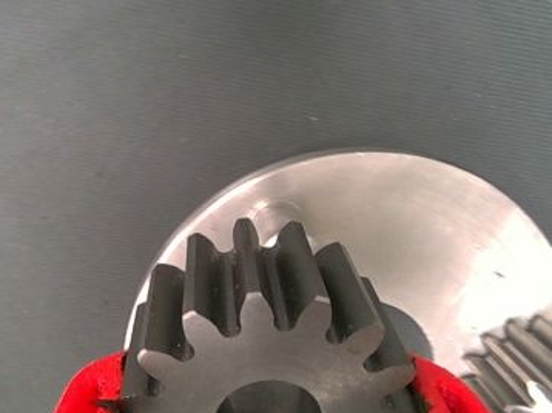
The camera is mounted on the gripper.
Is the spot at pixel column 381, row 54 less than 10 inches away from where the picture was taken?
Yes

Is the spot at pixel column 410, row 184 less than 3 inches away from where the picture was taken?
No

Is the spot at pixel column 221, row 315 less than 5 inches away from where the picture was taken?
Yes

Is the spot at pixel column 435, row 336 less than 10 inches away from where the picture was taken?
Yes

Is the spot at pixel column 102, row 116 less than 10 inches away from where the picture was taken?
Yes

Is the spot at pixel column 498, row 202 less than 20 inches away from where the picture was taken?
Yes

